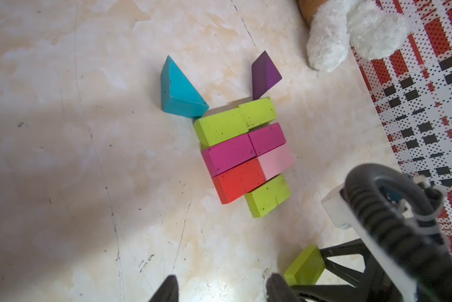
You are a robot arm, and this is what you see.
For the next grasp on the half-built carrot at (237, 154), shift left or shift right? Right
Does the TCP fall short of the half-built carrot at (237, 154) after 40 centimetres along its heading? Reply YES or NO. NO
